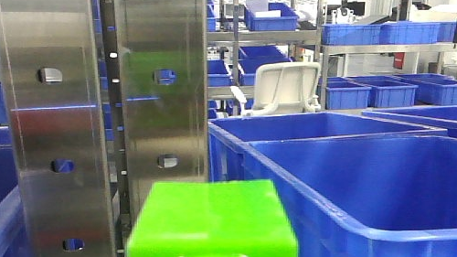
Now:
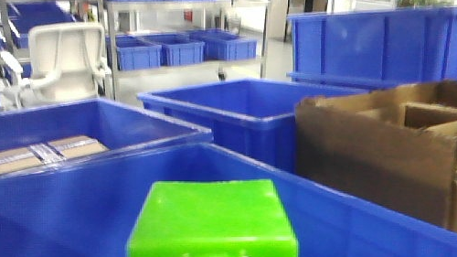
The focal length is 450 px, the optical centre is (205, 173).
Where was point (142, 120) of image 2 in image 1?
[370, 125]
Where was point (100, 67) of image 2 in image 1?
[311, 102]
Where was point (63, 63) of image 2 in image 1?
[281, 97]
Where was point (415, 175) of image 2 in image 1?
out of view
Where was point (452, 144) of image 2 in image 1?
out of view
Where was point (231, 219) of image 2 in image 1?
moved
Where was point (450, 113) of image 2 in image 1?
out of view
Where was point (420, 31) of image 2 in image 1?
out of view
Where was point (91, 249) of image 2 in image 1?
hidden
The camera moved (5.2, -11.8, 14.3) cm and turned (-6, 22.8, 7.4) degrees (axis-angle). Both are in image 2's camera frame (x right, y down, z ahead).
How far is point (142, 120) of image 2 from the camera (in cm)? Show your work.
In image 1: (370, 125)
Lens distortion: small
With the camera's turn undone = (370, 125) rotated by (6, -22.8, -7.4) degrees = (175, 72)
Disparity in y = 72 - 120 = -48 px
Pixels from centre = 72 - 173 = -101 px
Depth = (focal length · move down - pixels from centre · move ahead) / disparity = (450 · (-11.8) - (-101) · 14.3) / (-48) = (-5310 - (-1444.3)) / (-48) = -3865.7 / (-48) = 80.5 cm
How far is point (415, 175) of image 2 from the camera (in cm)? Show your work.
In image 1: out of view, so can't triangulate
Depth ≈ 52.3 cm
